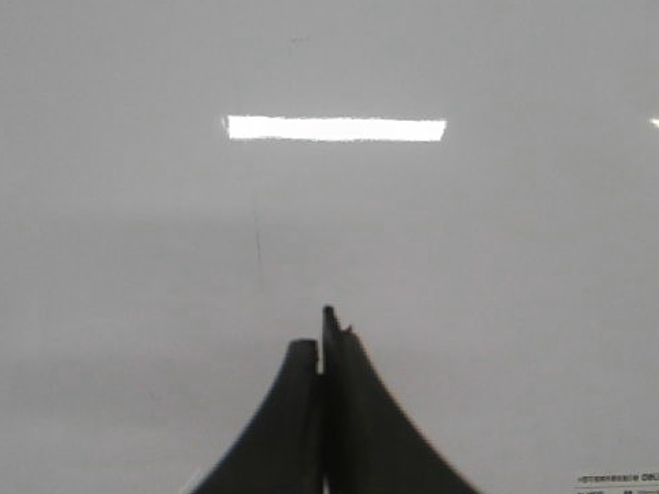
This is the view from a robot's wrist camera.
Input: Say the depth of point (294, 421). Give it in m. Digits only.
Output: 0.086
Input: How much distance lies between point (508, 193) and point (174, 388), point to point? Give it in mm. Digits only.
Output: 194
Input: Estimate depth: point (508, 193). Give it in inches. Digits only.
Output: 13.3
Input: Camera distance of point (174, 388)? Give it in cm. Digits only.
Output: 33.8
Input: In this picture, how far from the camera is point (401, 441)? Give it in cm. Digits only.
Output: 8.2
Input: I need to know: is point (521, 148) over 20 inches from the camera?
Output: No.
